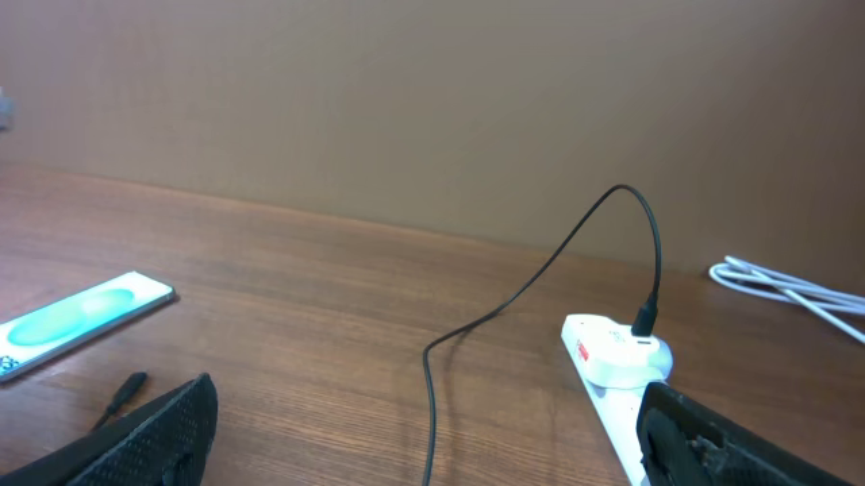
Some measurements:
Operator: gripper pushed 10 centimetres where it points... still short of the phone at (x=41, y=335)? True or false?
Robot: true
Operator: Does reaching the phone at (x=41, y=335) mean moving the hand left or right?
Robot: left
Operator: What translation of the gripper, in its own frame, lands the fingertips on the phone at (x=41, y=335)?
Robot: left: 31.4 centimetres / down: 14.3 centimetres / forward: 21.3 centimetres
